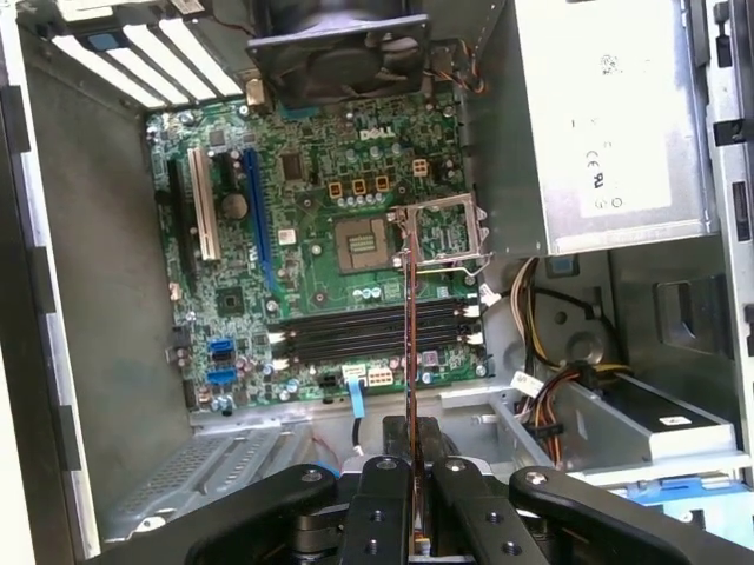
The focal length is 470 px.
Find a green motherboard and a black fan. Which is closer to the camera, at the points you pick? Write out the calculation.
Green motherboard: at (299, 253), depth: about 36.6 cm
Black fan: at (349, 55), depth: about 25.1 cm
Comparison: 25.1 < 36.6
Closer: black fan
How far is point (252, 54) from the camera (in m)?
0.229
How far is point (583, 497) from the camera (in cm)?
9.7
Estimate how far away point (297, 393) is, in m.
0.372
